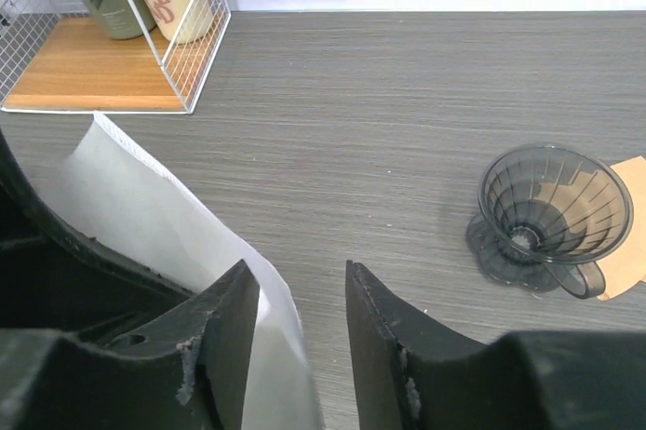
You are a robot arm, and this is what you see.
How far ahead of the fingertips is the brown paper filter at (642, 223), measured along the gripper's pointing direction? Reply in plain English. Depth-wise, along the approach, the brown paper filter at (642, 223) lies in front of the fingers by 14.9 centimetres.
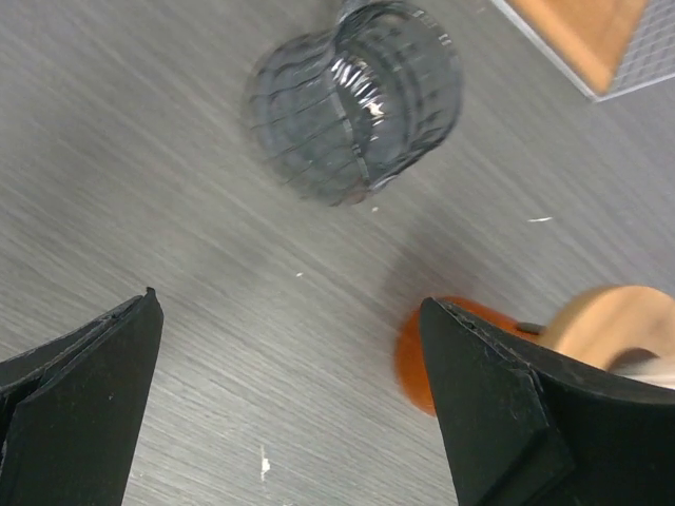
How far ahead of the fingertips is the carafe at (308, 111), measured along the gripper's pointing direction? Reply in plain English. Depth-wise, along the approach, the carafe at (308, 111) lies in front of the fingers by 12.4 centimetres.
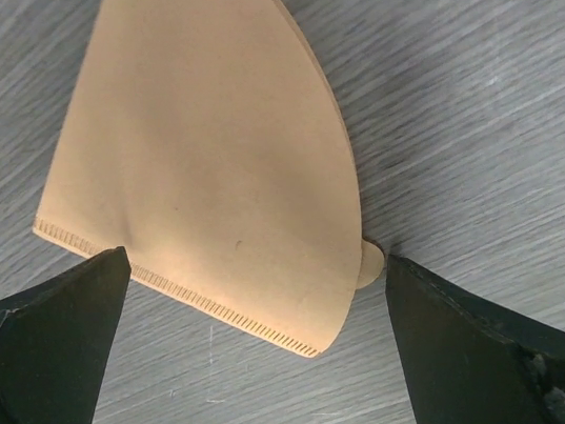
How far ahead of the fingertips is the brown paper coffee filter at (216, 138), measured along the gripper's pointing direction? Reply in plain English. Depth-wise, along the approach, the brown paper coffee filter at (216, 138) lies in front of the fingers by 2.5 centimetres.
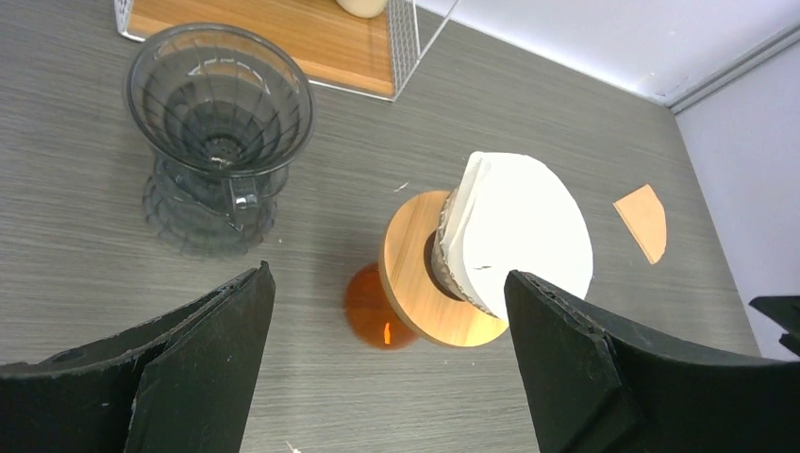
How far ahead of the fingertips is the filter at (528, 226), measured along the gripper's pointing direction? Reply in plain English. Depth-wise, along the approach, the filter at (528, 226) lies in front of the fingers by 7.2 centimetres.
